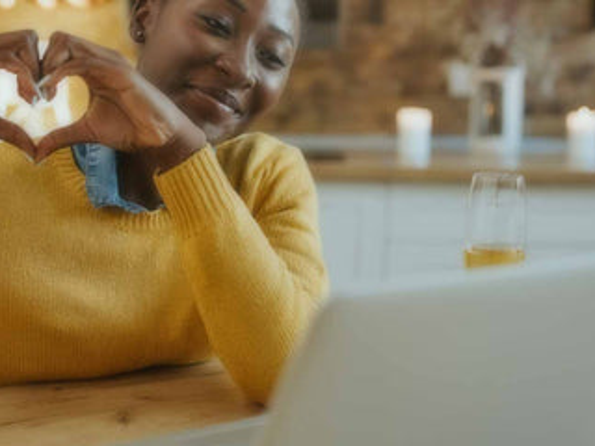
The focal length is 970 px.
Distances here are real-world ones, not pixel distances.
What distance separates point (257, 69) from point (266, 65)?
2cm

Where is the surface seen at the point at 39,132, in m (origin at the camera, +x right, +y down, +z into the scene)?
(-0.60, -0.21, 2.21)

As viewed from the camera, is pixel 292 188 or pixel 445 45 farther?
pixel 445 45

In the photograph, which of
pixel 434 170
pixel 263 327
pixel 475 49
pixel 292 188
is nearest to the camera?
pixel 263 327

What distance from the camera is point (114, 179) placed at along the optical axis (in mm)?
999

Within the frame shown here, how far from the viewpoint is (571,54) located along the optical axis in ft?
10.4

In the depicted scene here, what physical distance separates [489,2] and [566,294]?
9.00 ft

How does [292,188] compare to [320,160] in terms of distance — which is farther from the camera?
[320,160]

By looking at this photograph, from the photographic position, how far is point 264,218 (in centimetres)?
109

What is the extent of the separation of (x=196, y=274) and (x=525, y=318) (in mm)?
442

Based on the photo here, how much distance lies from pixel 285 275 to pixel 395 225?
165 centimetres

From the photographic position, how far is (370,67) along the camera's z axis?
315 cm

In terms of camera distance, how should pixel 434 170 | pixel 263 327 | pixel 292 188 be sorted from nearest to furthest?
pixel 263 327, pixel 292 188, pixel 434 170

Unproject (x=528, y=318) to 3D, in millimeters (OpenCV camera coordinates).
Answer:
(115, 48, 497)

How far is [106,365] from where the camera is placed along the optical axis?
3.25ft

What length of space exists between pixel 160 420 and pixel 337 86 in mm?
2426

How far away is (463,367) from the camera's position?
495 mm

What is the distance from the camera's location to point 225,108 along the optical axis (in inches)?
39.5

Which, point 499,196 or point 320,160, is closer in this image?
point 499,196

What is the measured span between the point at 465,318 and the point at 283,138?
2.68 m

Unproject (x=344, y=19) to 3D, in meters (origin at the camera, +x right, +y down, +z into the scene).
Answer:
(0.15, -0.65, 3.10)

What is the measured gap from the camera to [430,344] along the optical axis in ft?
1.55

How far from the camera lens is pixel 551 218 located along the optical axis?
257 cm
